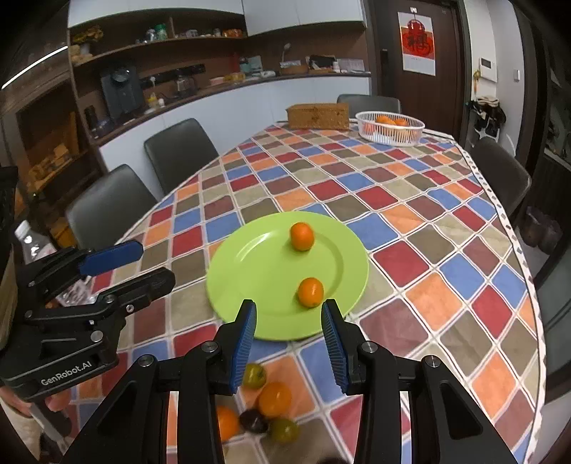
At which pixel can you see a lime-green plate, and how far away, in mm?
(256, 264), 316 mm

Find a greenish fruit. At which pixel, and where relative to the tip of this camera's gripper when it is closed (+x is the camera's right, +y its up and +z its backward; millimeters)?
[254, 375], offset (-35, -90, -58)

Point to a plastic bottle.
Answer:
[32, 246]

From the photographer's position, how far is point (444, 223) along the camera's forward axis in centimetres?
33.3

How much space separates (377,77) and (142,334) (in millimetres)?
2288

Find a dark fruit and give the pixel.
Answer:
(252, 421)

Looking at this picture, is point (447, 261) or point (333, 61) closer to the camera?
point (447, 261)

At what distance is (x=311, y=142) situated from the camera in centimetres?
68.8

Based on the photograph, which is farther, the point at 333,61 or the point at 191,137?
the point at 333,61

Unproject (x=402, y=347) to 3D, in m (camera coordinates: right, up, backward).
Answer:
(0.126, -0.113, -0.204)

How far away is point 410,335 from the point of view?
211mm

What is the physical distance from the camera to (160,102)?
3.517 ft

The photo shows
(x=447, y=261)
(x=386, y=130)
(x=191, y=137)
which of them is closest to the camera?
(x=447, y=261)

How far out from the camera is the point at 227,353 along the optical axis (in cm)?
7.6

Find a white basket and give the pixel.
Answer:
(390, 127)

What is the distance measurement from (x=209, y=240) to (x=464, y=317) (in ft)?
1.390

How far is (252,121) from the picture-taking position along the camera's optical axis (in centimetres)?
153.9

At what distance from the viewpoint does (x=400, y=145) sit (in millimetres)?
616

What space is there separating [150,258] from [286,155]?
47.1 cm

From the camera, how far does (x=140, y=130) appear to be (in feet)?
2.557

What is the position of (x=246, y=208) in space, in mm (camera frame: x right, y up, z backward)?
(-86, 76, -436)

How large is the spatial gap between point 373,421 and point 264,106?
203.9 centimetres
